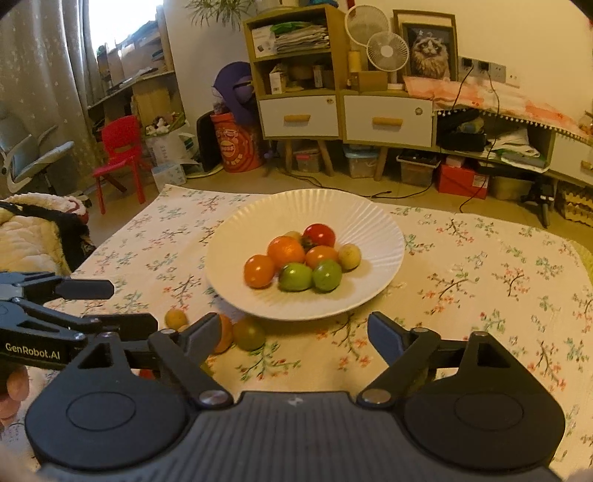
Prompt: camera to the white ribbed plate at <374, 230> distance pls
Answer in centimetres. Write numbers in words.
Response: Thirty centimetres.

Prompt: Depth to the red chair at <121, 156>, please. Answer in centimetres. Write numbers in words.
Response: One hundred thirty-four centimetres.

Prompt: Tell me the distance between the red chair at <121, 156> and the spot at pixel <186, 71>. Answer in centimetres. Write numbers in words.
Response: Sixty-eight centimetres.

Prompt: What's the camera depth reading for the spot at pixel <186, 71>, in centimetres? Write numbers in words.
Response: One hundred thirty-nine centimetres.

Prompt: How far is the spot at pixel <100, 122> located from the white ribbed plate at <374, 230>, in centimetres? Write numbers in words.
Response: Two hundred thirty-six centimetres.

